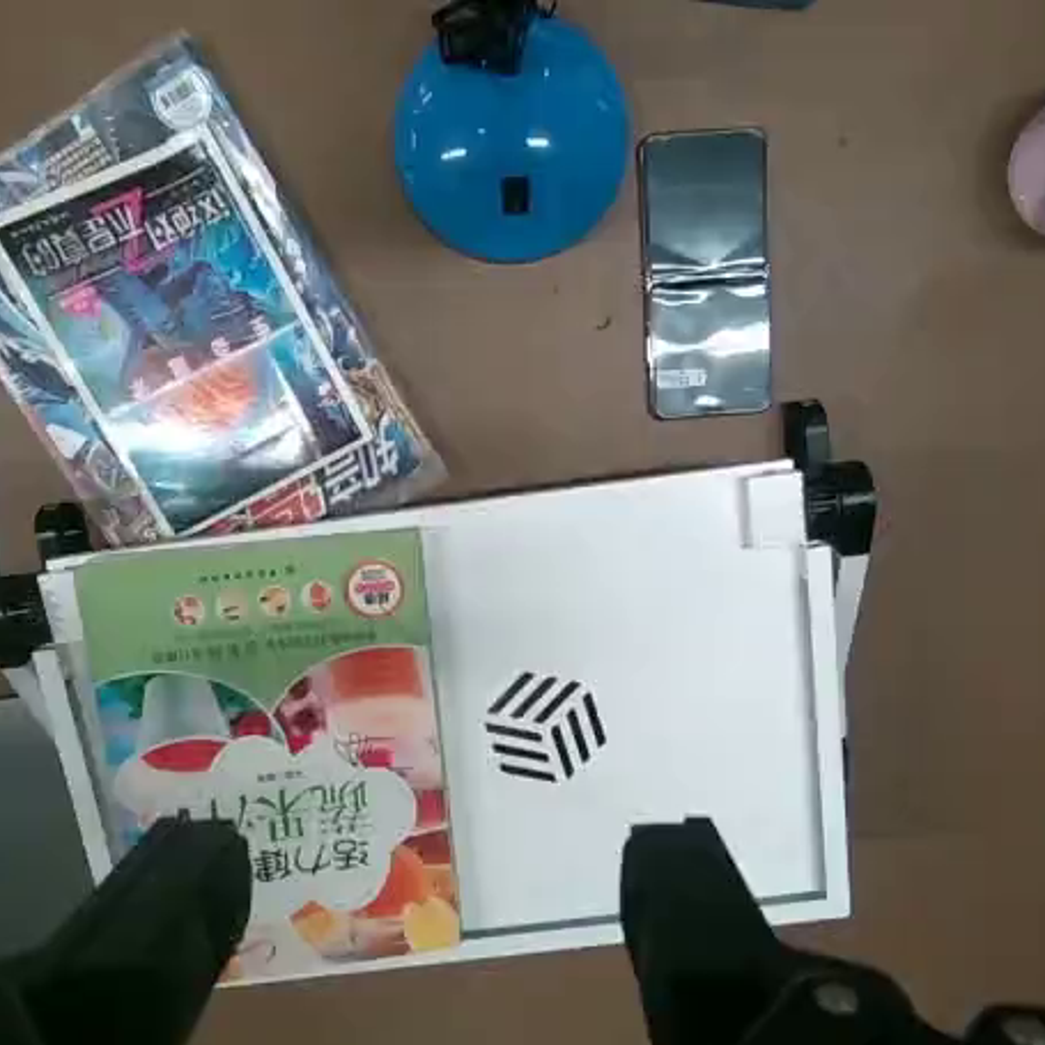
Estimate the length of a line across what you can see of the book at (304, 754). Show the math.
Physical size ≈ 18.7 cm
Endpoints: (99, 776), (440, 740)
Size in pixels = sqrt((440 - 99)^2 + (776 - 740)^2) = 343 px
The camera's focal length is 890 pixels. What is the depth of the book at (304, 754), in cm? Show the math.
Distance = focal length * physical size / size in pixels = 890 * 18.7 / 343 = 48.5 cm
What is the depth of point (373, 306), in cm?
55.0
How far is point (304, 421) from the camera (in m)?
0.552
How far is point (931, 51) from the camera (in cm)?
51.6
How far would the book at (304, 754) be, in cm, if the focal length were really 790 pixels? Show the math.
Distance = focal length * physical size / size in pixels = 790 * 18.7 / 343 = 43.1 cm
